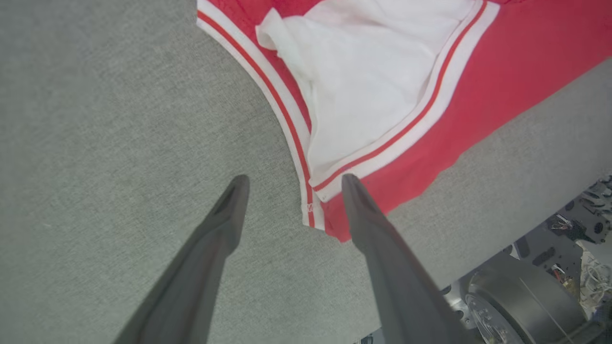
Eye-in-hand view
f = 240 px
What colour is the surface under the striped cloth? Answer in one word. Grey
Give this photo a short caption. Gripper above a red and white garment
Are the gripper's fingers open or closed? They are open
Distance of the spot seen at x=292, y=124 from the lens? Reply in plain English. The camera sees the spot seen at x=292, y=124 at a depth of 6.1 in.
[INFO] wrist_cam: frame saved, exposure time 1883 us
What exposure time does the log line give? 1883 us
